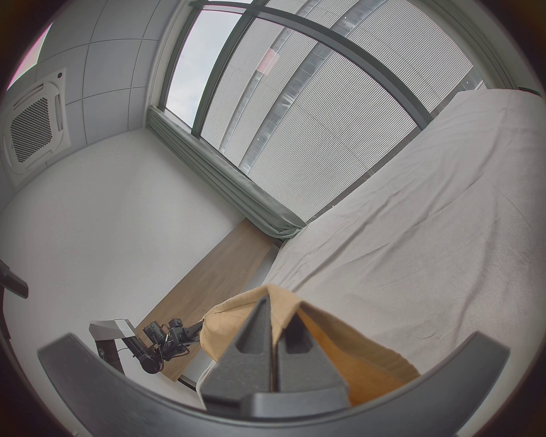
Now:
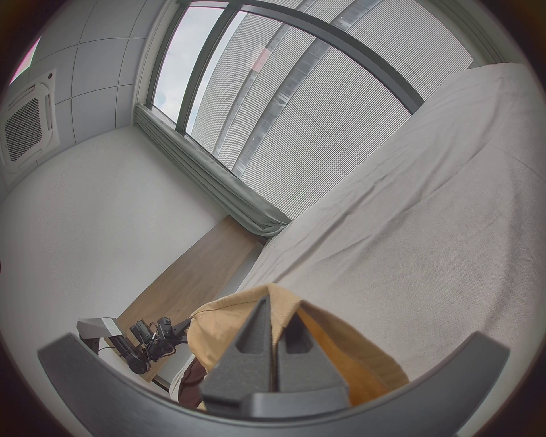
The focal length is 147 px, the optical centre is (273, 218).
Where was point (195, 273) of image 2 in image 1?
[218, 274]
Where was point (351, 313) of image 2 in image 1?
[379, 300]
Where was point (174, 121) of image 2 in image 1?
[189, 125]
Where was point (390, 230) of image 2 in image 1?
[404, 240]
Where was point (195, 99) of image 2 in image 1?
[211, 104]
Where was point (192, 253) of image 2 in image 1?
[213, 255]
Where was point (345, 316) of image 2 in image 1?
[375, 303]
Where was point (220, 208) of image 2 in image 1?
[237, 211]
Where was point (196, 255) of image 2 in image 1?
[217, 257]
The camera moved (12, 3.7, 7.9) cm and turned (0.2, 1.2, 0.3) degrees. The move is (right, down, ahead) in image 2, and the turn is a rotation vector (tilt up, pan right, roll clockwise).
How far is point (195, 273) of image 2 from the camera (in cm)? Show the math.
Match in image 1: (218, 274)
Lens distortion: too large to triangulate
Depth: about 95.6 cm
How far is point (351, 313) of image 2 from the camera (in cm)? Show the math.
Match in image 1: (379, 300)
Lens distortion: too large to triangulate
Depth: about 20.8 cm
